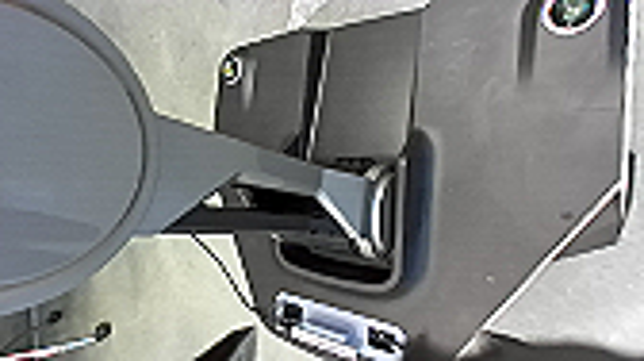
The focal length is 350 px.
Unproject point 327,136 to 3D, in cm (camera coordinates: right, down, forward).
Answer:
(1.1, -7.4, 58.6)

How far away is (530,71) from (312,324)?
0.461m

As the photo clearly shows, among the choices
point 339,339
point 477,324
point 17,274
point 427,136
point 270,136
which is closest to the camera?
point 17,274

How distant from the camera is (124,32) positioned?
4.291 feet

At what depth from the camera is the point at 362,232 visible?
0.405 m

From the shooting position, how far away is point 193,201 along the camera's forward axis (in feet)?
0.731

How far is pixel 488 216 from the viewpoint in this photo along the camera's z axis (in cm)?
41.2

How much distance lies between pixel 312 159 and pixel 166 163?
39.7cm

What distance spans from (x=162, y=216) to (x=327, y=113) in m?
0.420

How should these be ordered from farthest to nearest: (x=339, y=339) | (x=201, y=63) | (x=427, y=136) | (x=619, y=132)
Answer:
1. (x=201, y=63)
2. (x=339, y=339)
3. (x=427, y=136)
4. (x=619, y=132)

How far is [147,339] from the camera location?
4.586 feet

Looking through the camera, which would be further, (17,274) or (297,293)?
(297,293)

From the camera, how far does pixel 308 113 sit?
591 mm

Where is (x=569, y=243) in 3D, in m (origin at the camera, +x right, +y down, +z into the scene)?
(0.280, 0.072, 0.391)

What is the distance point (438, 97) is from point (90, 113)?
0.400 metres

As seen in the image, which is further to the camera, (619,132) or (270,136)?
(270,136)

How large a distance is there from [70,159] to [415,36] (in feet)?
1.624

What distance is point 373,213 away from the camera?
15.98 inches

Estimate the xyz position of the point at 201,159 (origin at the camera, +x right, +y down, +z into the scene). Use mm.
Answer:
(-77, -13, 224)

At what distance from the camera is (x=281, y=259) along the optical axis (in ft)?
1.811

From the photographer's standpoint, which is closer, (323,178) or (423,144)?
(323,178)

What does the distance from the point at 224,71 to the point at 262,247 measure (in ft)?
1.139

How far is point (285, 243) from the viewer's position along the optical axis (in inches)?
22.35
